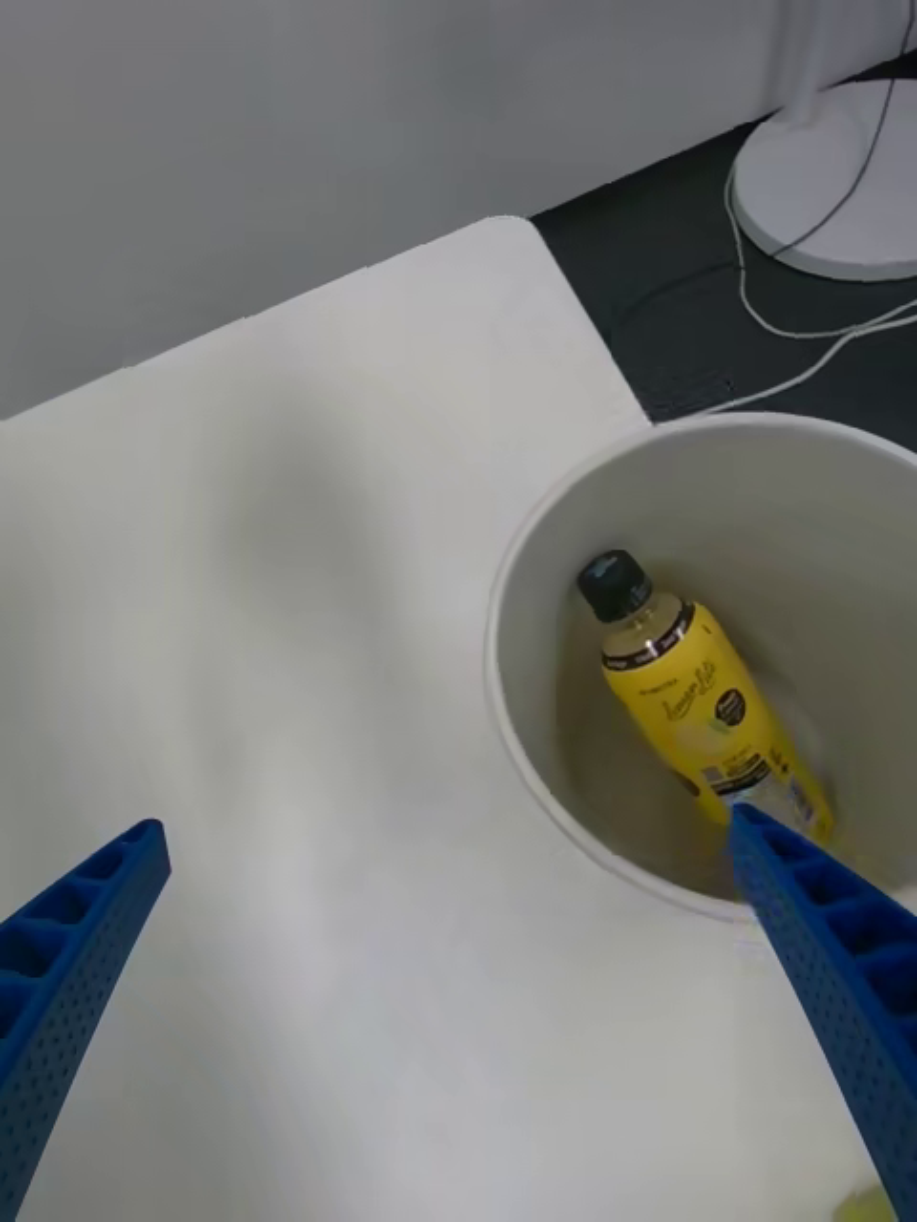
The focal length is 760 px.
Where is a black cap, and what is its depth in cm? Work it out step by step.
Pixel: (616, 583)
Edges: (598, 558), (632, 611)
Apparent span = sqrt((632 - 598)^2 + (611 - 558)^2) = 63 px
Real span ≈ 3.1 cm
Distance = focal length * real span / apparent span = 760 * 3.1 / 63 = 37.4 cm
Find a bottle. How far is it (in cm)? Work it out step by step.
Pixel: (677, 673)
Edges: (650, 740), (750, 674)
Apparent span = sqrt((750 - 650)^2 + (740 - 674)^2) = 120 px
Real span ≈ 6.1 cm
Distance = focal length * real span / apparent span = 760 * 6.1 / 120 = 38.6 cm
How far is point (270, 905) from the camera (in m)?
0.509
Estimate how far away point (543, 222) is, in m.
1.812
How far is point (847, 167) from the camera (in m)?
1.610
